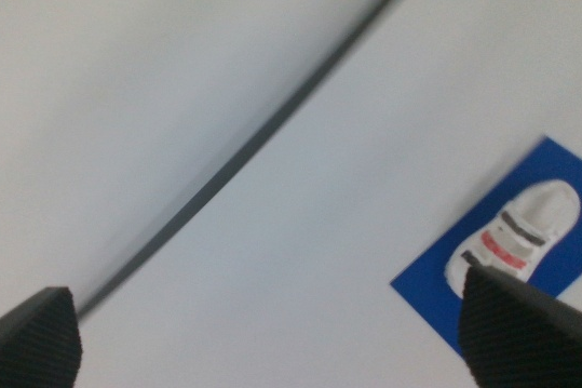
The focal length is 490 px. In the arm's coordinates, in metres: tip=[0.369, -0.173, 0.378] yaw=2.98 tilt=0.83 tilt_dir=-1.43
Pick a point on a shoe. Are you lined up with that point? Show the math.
Shoe: pixel (512, 232)
Going straight down, the gripper lands at: (391, 372)
Error right in the image ≈ 0.121 m
Error up in the image ≈ 0.105 m
Image right, in the arm's axes = (cos(yaw), sin(yaw)) = (cos(2.98), sin(2.98)) = (-0.987, 0.161)
Image up, in the arm's axes = (-sin(yaw), cos(yaw)) = (-0.161, -0.987)
Move = error right × image right + error up × image up = 0.121 × (-0.987, 0.161) + 0.105 × (-0.161, -0.987) = (-0.136, -0.084) m
Target = tip + move = (0.369, -0.173) + (-0.136, -0.084) = (0.233, -0.257) m
Distance to move = √((-0.136)² + (-0.084)²) = 0.160 m
Lined up (within 0.02 m)? 0.160 ≥ 0.02, so no
